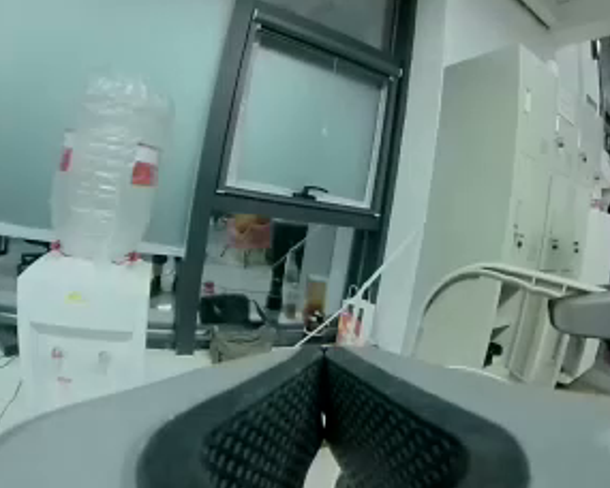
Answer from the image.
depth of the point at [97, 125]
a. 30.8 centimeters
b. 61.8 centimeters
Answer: b. 61.8 centimeters
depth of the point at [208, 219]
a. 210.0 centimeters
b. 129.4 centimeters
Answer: b. 129.4 centimeters
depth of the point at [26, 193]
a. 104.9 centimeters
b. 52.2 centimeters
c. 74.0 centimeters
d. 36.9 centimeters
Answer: a. 104.9 centimeters
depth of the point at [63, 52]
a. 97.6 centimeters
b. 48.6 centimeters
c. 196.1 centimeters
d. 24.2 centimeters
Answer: a. 97.6 centimeters
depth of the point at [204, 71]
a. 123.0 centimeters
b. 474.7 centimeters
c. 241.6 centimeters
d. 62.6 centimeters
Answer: a. 123.0 centimeters
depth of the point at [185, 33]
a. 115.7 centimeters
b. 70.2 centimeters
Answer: a. 115.7 centimeters
